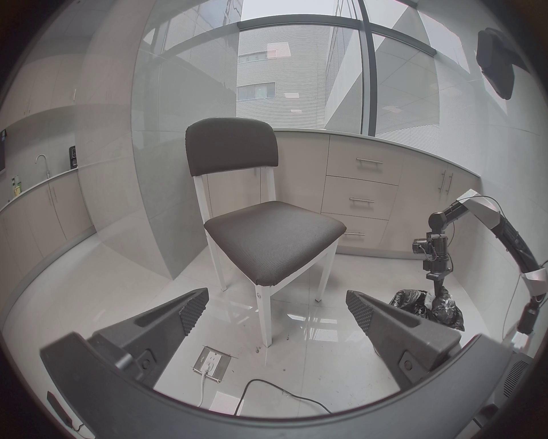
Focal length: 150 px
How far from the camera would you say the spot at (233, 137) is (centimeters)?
48.8 cm
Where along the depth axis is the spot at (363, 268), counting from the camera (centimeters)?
88.7 cm
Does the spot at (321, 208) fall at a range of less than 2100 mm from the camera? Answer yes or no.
yes
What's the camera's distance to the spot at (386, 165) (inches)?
26.5 in
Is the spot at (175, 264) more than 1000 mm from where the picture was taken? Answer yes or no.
no
